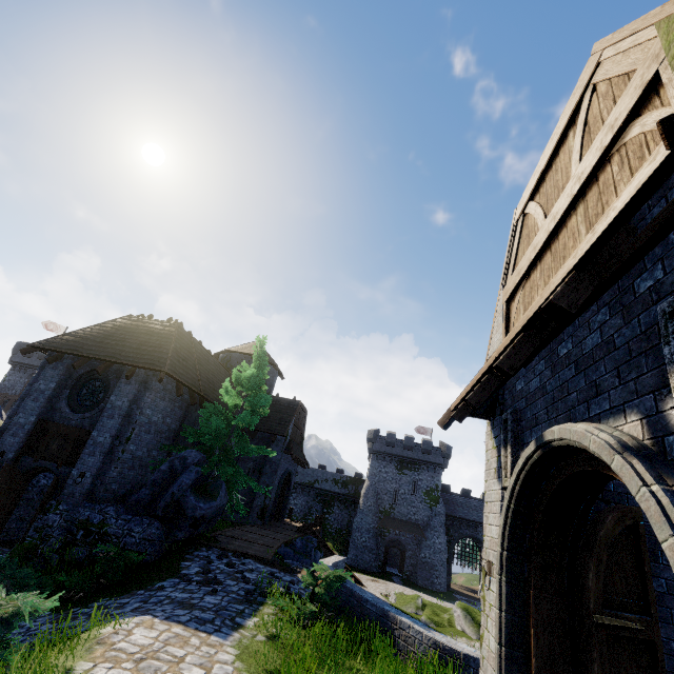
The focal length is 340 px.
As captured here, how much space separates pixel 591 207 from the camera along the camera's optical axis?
14.3ft

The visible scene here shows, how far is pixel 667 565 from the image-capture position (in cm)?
523

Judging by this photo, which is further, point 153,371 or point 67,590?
point 153,371

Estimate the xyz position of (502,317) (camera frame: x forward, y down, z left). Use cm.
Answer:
(708, -41, -349)

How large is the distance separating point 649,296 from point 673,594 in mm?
5231

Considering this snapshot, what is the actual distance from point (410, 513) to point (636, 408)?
47.8 metres

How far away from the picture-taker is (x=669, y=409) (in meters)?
2.60

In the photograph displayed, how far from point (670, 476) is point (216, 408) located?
16056 mm

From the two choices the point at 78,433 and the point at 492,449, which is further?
the point at 78,433

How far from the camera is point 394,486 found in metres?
46.0

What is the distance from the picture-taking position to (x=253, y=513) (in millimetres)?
22688

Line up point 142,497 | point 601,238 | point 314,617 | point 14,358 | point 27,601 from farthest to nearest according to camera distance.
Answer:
point 14,358
point 142,497
point 314,617
point 27,601
point 601,238

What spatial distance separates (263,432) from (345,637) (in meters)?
18.7

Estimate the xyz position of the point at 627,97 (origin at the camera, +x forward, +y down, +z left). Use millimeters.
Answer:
(3754, -2669, -3232)

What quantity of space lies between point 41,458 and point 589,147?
19481 millimetres

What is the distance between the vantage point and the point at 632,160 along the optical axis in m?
3.64

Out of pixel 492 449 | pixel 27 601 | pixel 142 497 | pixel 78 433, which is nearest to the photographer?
pixel 27 601

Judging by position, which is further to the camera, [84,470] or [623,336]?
[84,470]

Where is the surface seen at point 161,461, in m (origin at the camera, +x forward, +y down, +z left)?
(14.70, 5.44, 7.65)

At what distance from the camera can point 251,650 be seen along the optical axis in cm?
605

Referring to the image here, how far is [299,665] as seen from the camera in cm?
585

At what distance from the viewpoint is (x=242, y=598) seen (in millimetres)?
8453

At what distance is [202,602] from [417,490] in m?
42.9
